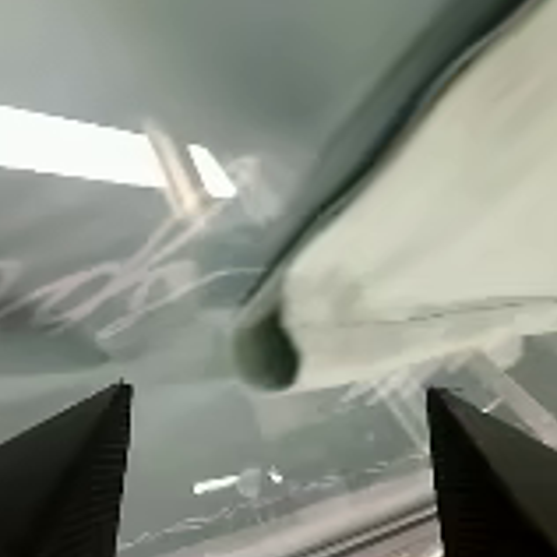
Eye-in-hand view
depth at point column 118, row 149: 136 millimeters
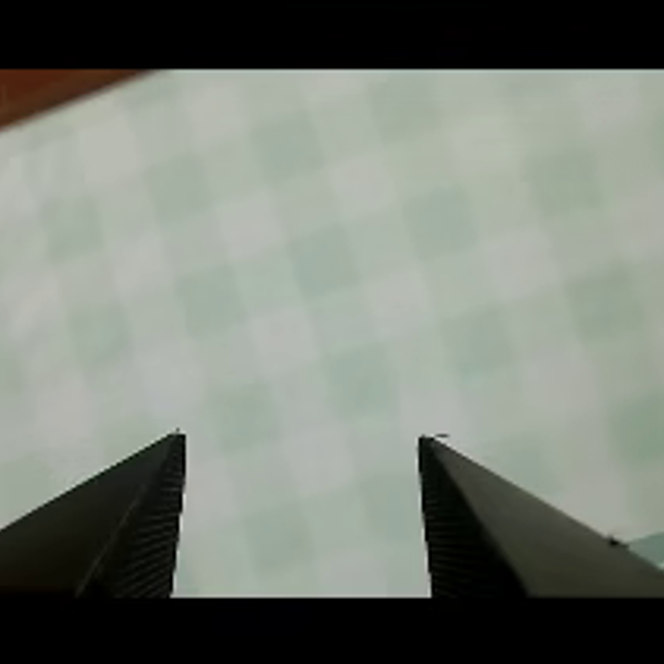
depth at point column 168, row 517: 111 millimeters
